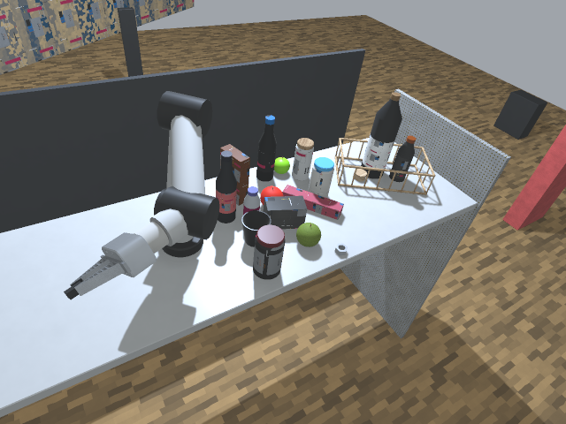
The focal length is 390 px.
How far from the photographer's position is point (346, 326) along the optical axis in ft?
6.588

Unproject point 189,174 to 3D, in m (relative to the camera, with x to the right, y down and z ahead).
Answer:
(-0.191, -0.077, 0.795)

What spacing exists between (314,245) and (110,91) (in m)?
0.795

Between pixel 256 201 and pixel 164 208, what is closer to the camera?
pixel 164 208

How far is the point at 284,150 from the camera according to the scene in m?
1.784

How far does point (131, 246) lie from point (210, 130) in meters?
0.914

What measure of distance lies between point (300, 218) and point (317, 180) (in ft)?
0.509

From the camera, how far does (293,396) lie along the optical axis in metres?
1.715

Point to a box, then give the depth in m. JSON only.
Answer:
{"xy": [317, 202], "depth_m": 1.232}

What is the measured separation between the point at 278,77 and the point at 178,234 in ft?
3.194

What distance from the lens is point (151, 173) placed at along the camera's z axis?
1.483 m

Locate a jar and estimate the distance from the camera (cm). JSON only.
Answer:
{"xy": [302, 159], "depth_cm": 130.3}

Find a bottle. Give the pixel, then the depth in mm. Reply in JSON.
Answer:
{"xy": [403, 159], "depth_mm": 1364}

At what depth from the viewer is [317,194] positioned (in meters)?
1.262

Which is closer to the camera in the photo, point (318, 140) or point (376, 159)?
point (376, 159)

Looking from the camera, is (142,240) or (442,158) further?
(442,158)

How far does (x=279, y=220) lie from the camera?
1150 mm

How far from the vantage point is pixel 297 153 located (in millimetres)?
1300

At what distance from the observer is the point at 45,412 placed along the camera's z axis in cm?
156.4

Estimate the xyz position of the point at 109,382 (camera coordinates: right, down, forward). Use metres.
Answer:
(-0.751, 0.739, 1.674)
